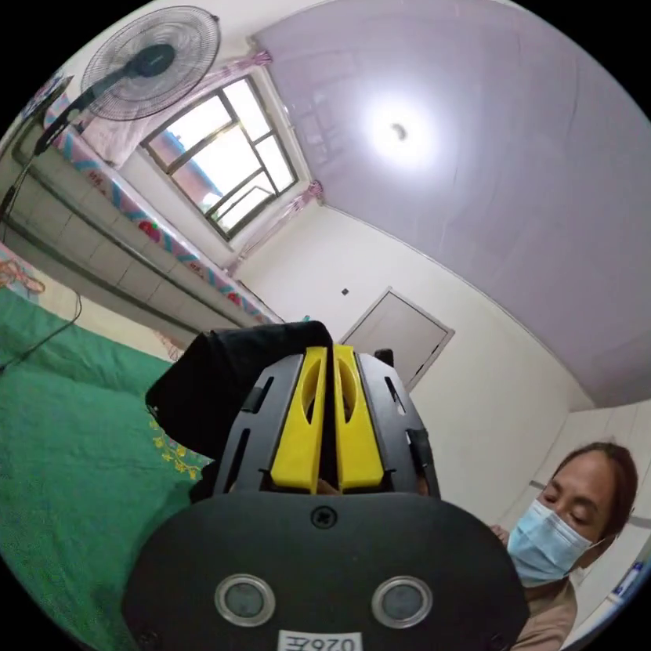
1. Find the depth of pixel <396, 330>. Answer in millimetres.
2737
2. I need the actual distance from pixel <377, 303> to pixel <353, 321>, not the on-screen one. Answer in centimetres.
41.2
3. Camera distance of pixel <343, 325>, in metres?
2.981
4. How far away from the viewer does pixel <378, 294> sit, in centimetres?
300.8
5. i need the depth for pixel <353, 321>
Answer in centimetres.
296.1
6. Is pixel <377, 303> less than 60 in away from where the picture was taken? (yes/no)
No
